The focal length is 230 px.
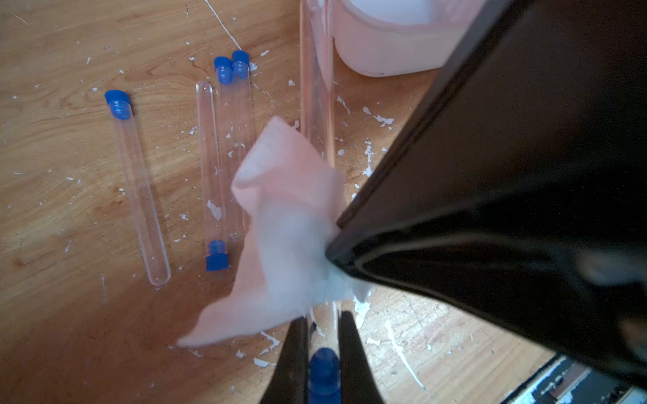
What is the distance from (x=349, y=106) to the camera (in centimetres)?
22.8

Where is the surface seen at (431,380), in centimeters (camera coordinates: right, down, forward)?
(8.0, 13.4, 17.5)

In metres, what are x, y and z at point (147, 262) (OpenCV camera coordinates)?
(-0.141, 0.049, 0.177)

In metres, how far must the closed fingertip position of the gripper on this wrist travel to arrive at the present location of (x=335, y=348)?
0.083

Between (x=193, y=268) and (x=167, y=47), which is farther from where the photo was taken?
(x=167, y=47)

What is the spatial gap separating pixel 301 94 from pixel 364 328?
0.206 meters

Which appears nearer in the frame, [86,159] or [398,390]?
[398,390]

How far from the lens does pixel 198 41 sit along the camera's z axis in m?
0.231

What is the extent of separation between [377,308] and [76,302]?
0.227m

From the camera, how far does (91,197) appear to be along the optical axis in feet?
0.608

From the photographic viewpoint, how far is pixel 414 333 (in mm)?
182

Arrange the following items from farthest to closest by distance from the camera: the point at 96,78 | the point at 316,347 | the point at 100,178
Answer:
the point at 96,78
the point at 100,178
the point at 316,347

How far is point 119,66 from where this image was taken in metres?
0.216

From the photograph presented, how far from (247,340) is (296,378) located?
5.09 inches

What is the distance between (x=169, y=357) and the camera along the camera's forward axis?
0.537 feet

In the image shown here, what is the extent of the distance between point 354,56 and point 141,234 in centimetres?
23.6

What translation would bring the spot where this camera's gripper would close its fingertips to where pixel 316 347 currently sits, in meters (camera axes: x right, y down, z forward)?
(-0.008, 0.052, 0.069)

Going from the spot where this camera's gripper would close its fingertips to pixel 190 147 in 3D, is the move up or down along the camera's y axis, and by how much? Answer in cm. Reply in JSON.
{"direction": "up", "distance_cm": 9.1}

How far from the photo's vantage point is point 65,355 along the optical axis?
15.9 cm

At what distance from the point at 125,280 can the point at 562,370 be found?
358 millimetres

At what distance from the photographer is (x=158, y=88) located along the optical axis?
214mm

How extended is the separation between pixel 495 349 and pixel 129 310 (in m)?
0.287

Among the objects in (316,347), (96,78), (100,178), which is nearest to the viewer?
(316,347)

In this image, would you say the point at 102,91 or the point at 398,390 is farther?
the point at 102,91

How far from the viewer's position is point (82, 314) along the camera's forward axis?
0.165m

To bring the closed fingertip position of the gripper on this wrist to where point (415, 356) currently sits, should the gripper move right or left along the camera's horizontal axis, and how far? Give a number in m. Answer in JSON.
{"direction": "right", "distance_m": 0.069}

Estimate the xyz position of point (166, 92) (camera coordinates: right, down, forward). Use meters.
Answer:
(-0.152, -0.091, 0.214)
